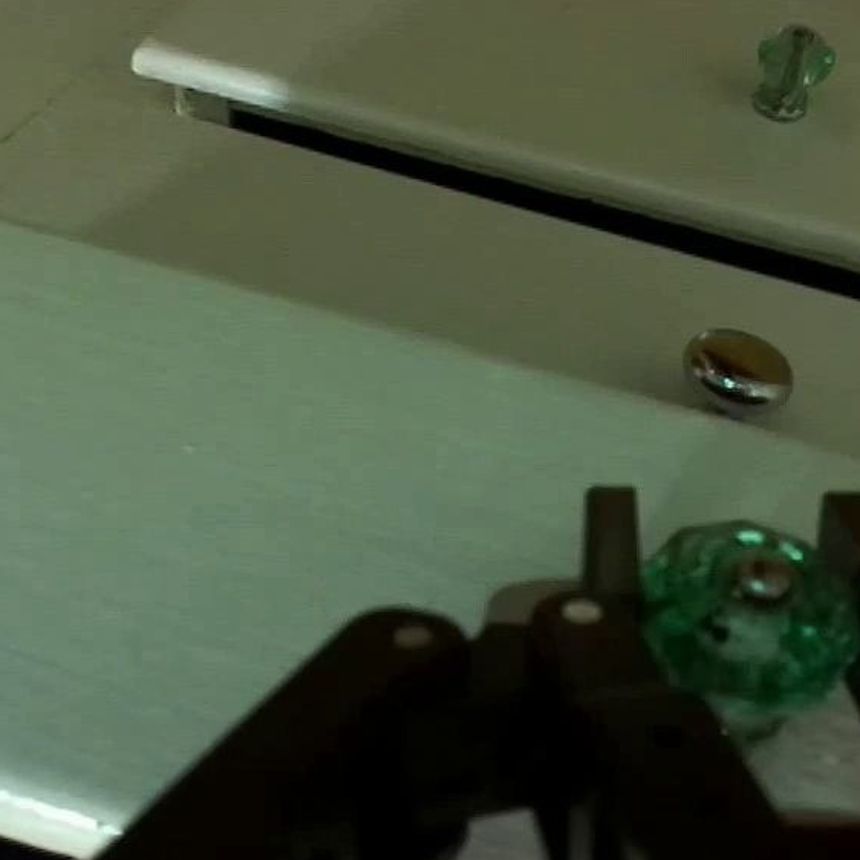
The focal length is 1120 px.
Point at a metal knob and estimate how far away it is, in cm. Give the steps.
Position in the image: (736, 371)
Edges: (687, 373), (791, 373)
Apparent size = 791 − 687 = 104 px
Physical size ≈ 2.8 cm
Distance = focal length × physical size / apparent size = 1120 × 2.8 / 104 = 30.2 cm
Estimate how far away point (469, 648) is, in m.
0.121
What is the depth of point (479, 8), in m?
0.463
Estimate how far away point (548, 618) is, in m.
0.126
